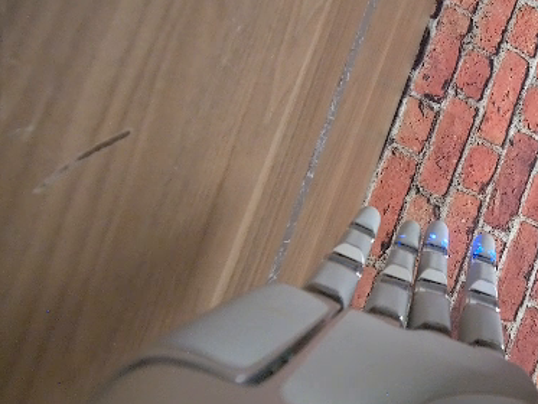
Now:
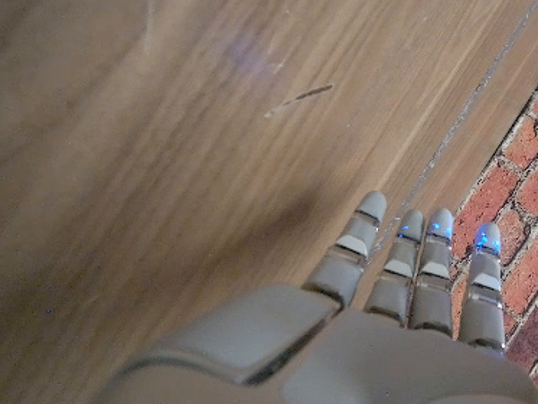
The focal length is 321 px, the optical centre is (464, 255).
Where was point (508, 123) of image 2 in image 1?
[392, 107]
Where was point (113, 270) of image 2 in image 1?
out of view
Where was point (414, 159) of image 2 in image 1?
[285, 175]
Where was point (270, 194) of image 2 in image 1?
[86, 273]
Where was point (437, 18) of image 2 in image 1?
[256, 23]
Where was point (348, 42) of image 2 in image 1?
[133, 77]
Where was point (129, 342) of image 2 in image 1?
out of view
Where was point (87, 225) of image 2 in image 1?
out of view
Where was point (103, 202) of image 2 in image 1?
out of view
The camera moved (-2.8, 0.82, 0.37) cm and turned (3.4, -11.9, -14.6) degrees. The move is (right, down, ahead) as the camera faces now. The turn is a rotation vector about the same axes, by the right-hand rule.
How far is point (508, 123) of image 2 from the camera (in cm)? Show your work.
In image 1: (392, 107)
Lens distortion: small, but non-square pixels can throw off triangulation
Estimated depth ≈ 56.9 cm
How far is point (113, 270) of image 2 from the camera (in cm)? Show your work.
In image 1: out of view, so can't triangulate
Estimated depth ≈ 11.7 cm
